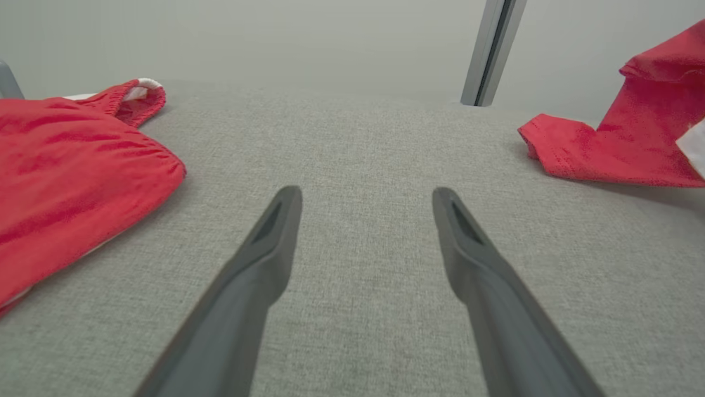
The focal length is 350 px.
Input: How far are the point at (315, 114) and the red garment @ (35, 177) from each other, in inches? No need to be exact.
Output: About 8 inches.
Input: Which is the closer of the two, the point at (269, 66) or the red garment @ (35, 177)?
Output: The red garment @ (35, 177) is the nearer one.
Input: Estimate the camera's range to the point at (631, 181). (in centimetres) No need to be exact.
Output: Its depth is about 24 centimetres.
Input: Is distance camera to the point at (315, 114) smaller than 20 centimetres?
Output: no
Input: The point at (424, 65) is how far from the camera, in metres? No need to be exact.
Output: Somewhere near 0.62 metres.
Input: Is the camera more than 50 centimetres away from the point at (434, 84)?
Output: yes
